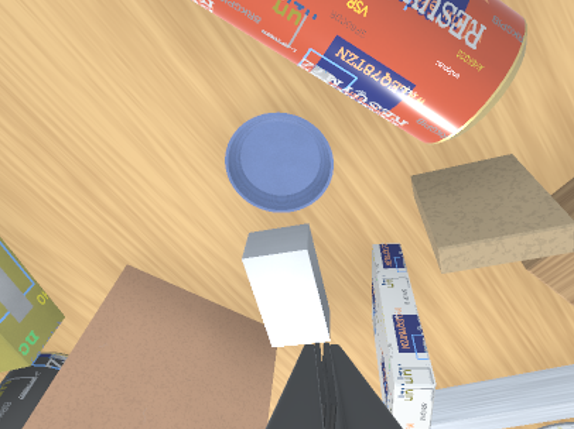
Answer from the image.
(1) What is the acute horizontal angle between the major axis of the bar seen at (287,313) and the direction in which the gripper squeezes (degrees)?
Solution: ~76 degrees
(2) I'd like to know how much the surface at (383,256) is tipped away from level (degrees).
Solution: ~90 degrees
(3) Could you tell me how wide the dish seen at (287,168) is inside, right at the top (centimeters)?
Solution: ~4.9 centimetres
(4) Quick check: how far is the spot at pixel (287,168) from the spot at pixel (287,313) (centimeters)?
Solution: ~7.9 centimetres
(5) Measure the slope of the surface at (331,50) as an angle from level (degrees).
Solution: ~29 degrees
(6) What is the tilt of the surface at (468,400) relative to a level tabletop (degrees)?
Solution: ~90 degrees
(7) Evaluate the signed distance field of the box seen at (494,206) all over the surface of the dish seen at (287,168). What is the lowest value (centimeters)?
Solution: ~3.8 centimetres
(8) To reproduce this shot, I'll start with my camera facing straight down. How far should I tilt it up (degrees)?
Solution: ~31 degrees
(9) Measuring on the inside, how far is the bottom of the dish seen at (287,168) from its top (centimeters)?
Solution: ~0.7 centimetres
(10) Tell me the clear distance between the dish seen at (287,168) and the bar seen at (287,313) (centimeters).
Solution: ~1.3 centimetres
